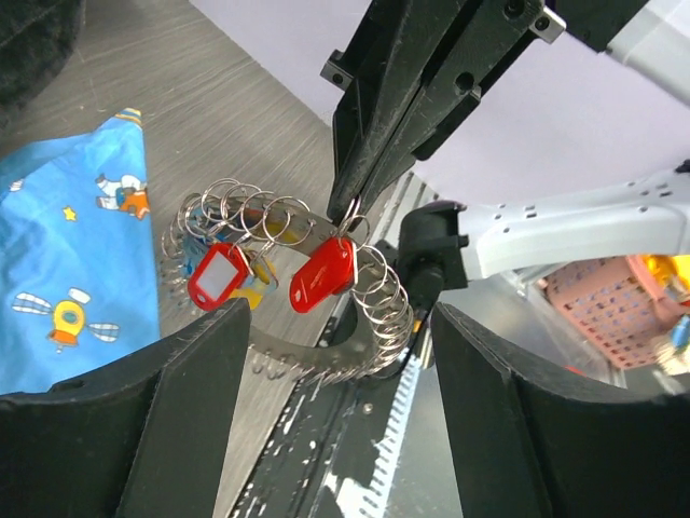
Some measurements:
Query: Can I get the width of the red key located at (223,270)?
Result: Approx. 2.1 centimeters
Query: How long would a straight line from the red key located at (223,270) to the pink basket located at (611,299) be?
Result: Approx. 73.7 centimeters
